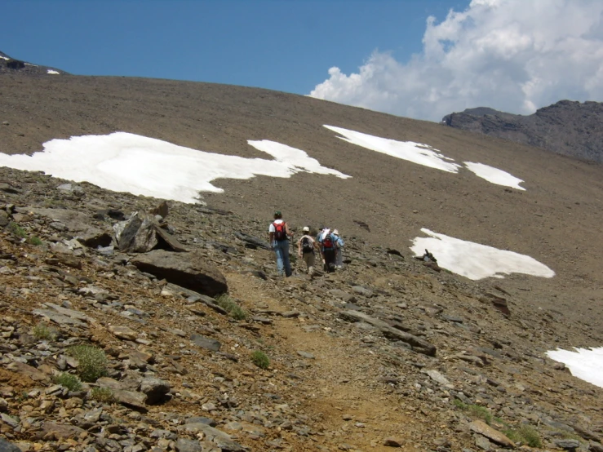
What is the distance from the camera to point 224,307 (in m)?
10.4

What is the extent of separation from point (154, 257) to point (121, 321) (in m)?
3.13

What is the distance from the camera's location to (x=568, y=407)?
11.8 metres

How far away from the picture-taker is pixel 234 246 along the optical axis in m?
16.6

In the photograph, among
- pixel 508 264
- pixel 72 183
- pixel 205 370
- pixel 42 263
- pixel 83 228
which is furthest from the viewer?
pixel 508 264

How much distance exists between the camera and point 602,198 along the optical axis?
2141 inches

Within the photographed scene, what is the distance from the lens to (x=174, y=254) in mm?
10984

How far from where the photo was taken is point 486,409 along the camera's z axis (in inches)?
378

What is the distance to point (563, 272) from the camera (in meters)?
33.5

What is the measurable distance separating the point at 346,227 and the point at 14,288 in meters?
23.8

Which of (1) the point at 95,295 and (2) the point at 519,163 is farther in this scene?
(2) the point at 519,163

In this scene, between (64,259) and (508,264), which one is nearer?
(64,259)

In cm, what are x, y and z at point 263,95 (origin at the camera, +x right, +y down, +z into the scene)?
(-458, -1586, 6512)

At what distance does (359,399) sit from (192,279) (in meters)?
4.22

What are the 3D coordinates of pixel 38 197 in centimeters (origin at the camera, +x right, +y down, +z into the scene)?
(-714, -76, 1452)

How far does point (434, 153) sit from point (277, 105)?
1860cm

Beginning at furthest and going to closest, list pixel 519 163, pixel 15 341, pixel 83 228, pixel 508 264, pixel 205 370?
pixel 519 163 > pixel 508 264 > pixel 83 228 > pixel 205 370 > pixel 15 341

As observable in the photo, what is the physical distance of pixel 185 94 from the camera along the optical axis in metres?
56.5

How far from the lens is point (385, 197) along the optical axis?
3875 cm

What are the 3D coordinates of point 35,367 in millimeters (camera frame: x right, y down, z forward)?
(-2760, 1469, 5543)

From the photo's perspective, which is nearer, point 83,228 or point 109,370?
point 109,370

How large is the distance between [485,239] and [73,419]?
112ft

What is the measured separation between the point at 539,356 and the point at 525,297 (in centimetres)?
1131
